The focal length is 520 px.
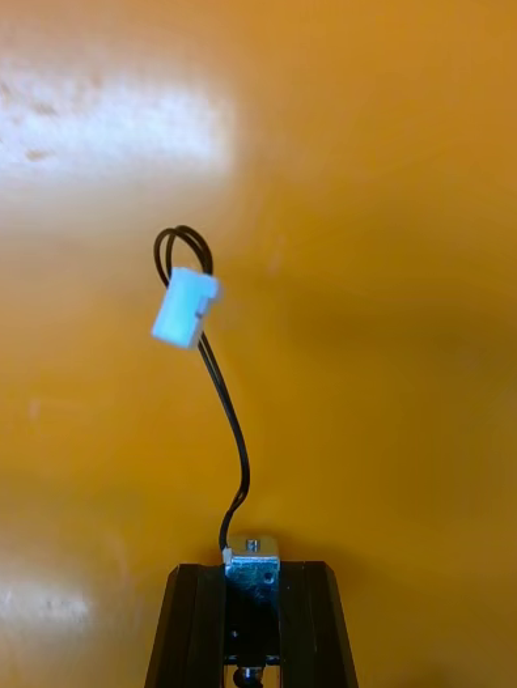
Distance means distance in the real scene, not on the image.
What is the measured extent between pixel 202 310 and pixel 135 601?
2.58 inches

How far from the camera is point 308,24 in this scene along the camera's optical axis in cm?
9.1

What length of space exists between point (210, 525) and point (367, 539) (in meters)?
0.03

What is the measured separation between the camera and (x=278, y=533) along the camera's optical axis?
0.353 feet

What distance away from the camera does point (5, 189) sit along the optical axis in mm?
97

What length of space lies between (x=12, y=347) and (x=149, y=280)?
0.03 metres

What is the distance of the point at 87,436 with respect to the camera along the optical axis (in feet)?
0.34

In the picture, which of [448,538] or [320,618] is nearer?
[320,618]

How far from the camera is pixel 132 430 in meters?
0.10

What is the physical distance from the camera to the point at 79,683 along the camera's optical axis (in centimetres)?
11.5

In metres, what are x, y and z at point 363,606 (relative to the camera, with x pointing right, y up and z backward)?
(0.022, -0.056, -0.110)

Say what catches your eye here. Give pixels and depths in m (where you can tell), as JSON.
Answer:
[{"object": "white plug", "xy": [185, 308], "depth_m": 0.095}, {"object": "black cable", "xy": [240, 442]}]

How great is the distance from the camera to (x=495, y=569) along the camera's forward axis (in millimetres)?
108

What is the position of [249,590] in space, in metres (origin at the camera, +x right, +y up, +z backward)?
(-0.002, -0.047, -0.098)

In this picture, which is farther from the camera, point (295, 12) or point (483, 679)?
point (483, 679)

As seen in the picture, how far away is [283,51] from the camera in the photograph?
92 mm

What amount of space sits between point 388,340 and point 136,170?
5.8 centimetres
